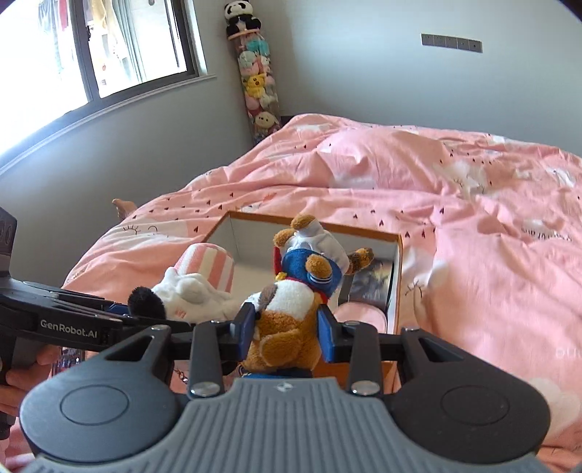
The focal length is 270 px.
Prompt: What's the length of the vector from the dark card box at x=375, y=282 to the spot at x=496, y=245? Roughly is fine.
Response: 9 inches

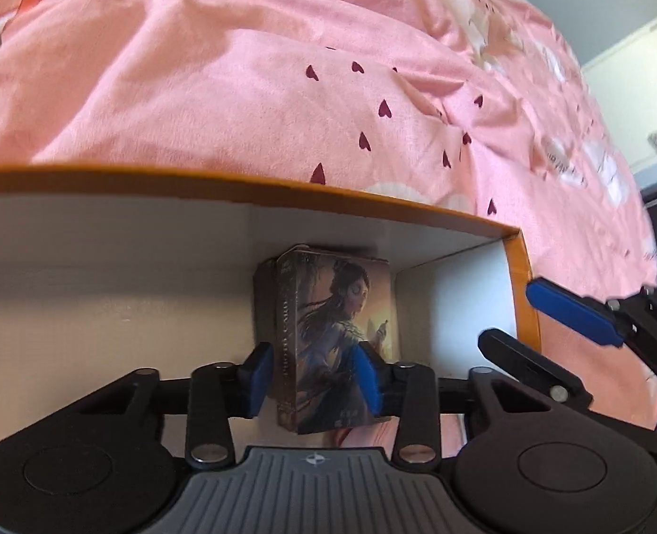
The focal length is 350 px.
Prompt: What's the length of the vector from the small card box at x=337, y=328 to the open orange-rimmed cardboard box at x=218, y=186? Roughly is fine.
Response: 3 inches

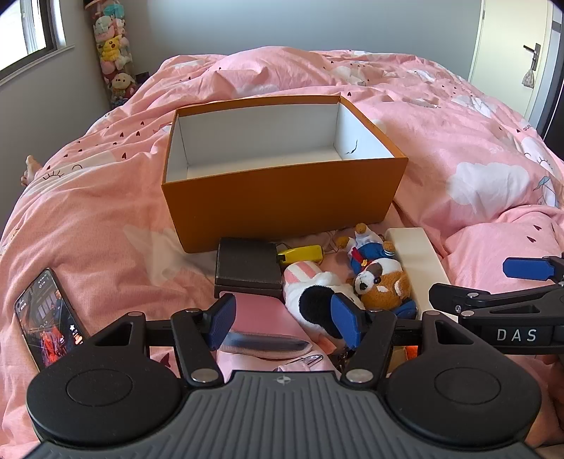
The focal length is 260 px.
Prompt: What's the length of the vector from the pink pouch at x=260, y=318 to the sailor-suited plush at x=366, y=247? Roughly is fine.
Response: 6 inches

